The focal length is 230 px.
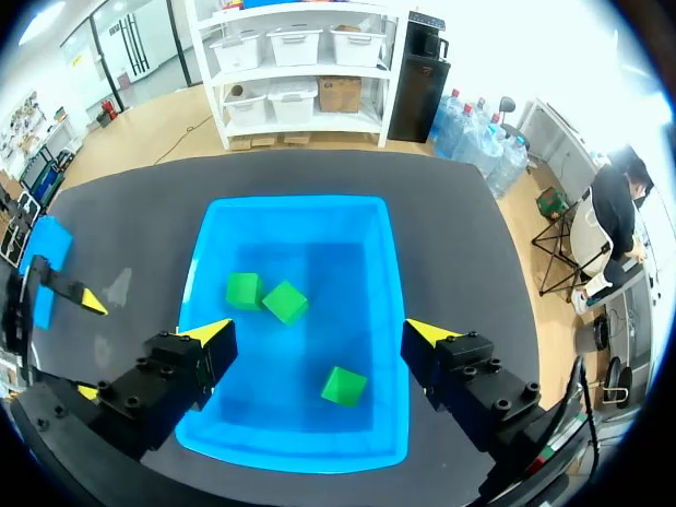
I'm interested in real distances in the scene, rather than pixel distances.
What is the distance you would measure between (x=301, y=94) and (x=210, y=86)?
57.5 cm

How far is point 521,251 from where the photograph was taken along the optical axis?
1142 millimetres

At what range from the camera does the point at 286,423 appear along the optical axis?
171mm

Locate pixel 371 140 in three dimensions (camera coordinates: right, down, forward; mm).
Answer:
(247, -798, 1488)

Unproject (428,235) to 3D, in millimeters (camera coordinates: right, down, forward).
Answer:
(116, -22, 280)

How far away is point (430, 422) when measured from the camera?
0.580 feet

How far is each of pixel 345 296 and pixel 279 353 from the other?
88mm

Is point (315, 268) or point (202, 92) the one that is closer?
point (315, 268)

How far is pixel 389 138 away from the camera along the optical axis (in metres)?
1.470

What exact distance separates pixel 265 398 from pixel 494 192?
1.645m

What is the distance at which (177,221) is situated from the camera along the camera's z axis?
0.272 metres

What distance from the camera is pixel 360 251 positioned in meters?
0.257

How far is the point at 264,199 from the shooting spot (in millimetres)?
201

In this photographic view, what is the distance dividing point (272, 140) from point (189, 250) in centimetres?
139.4

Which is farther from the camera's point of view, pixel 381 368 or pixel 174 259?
pixel 174 259

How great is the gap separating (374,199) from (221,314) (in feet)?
0.617

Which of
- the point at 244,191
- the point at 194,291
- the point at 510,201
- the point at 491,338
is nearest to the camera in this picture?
the point at 194,291

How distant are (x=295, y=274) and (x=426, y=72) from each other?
146.5 cm

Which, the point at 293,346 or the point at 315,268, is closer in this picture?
the point at 293,346

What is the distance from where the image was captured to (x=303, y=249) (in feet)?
0.836

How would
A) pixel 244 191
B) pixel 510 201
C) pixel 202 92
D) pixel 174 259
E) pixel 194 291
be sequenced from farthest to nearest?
pixel 202 92 → pixel 510 201 → pixel 244 191 → pixel 174 259 → pixel 194 291

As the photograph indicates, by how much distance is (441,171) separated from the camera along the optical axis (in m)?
0.340

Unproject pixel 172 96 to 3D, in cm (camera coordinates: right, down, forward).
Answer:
(-226.3, -213.4, 198.4)
